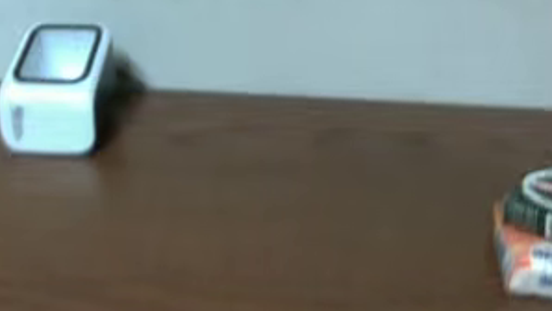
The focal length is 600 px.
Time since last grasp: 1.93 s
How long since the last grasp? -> It has been 1.93 s since the last grasp.
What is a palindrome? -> A palindrome is a word or phrase that reads the same forwards and backwards.
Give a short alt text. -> Blurry view of items on a brown tabletop
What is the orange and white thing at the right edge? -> Some kind of small package, partly cut off
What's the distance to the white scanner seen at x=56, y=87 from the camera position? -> Approx. 52.0 centimeters.
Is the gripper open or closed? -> No gripper can be seen in the photo, so I can't tell.
